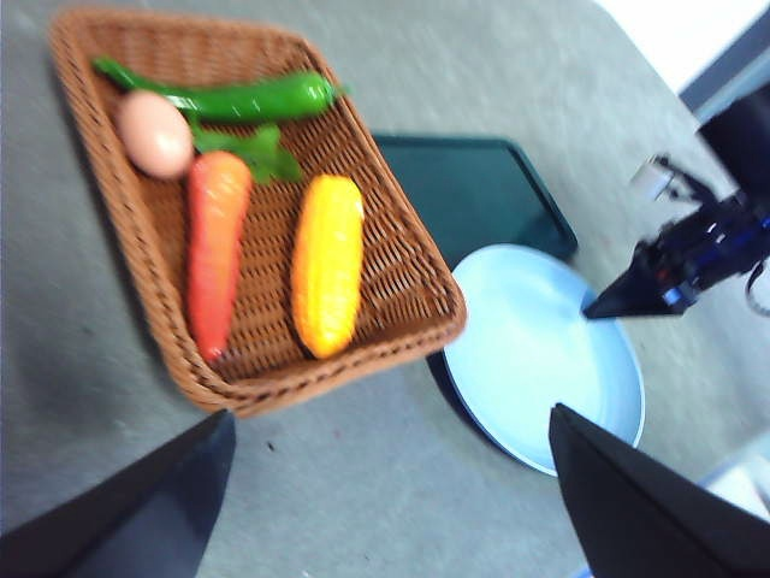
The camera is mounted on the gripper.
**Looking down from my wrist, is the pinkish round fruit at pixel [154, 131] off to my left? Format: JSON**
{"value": true}

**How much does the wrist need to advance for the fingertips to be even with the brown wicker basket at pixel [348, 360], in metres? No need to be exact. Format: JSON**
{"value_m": 0.17}

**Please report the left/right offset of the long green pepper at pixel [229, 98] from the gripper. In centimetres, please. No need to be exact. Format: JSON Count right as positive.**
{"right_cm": -12}

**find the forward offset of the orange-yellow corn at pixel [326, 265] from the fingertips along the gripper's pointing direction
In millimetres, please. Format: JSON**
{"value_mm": 226}

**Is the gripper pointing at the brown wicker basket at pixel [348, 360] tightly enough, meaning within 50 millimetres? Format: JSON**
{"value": false}

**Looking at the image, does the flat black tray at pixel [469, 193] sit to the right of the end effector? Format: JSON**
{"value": true}

